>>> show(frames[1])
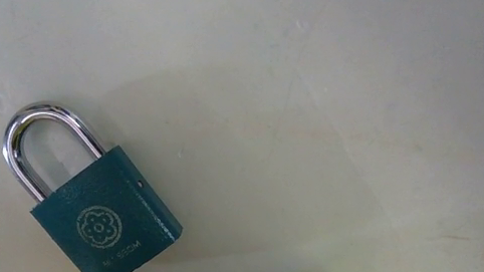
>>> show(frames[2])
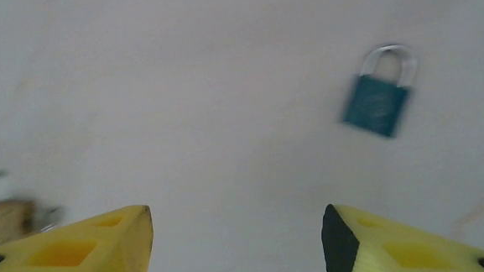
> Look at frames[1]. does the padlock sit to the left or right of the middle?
left
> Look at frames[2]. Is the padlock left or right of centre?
right
